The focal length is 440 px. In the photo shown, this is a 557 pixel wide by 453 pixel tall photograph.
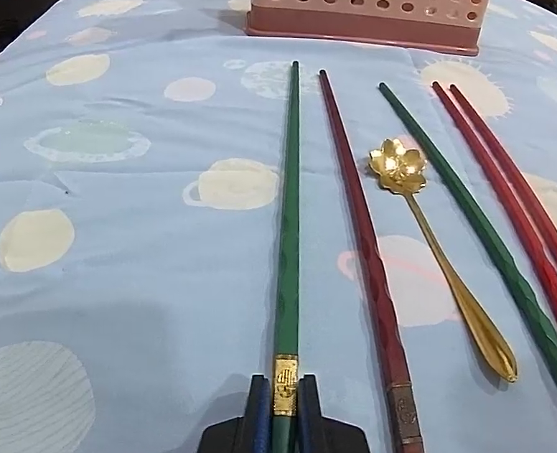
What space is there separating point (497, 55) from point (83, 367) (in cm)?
36.6

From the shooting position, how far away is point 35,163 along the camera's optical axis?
19.6 centimetres

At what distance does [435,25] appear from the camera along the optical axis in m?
0.299

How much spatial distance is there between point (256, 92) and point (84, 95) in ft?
0.341

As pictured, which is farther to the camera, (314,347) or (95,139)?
(95,139)

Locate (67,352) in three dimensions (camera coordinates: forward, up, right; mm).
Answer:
(130, -40, -70)

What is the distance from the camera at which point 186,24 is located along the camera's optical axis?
31.8cm

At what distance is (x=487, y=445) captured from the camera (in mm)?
115

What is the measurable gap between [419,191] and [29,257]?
169 mm

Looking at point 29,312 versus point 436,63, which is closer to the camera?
point 29,312

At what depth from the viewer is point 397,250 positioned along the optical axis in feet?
0.550

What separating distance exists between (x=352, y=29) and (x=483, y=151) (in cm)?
14.5

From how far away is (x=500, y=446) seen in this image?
11.4 cm

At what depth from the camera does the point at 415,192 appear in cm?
19.2

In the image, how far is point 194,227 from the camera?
171 mm

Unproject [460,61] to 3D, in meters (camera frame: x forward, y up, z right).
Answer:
(0.294, 0.126, 0.134)

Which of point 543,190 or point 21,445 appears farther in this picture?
point 543,190
